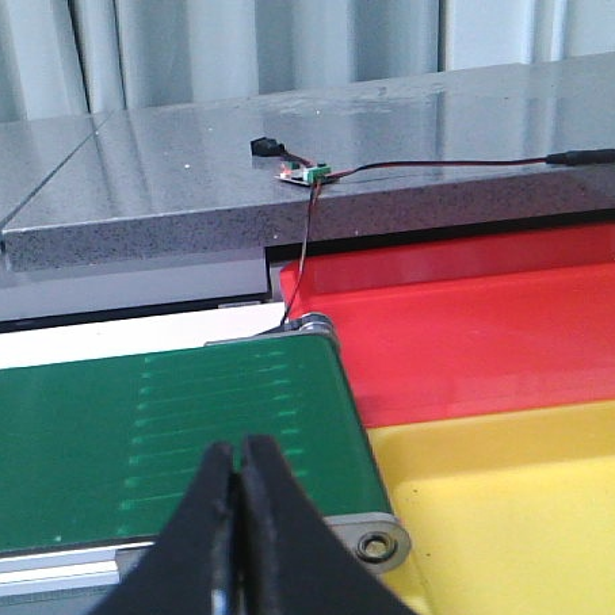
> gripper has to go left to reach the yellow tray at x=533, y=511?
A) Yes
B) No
B)
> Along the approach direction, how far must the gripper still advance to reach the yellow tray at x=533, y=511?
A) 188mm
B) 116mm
A)
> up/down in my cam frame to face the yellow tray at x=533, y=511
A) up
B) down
B)
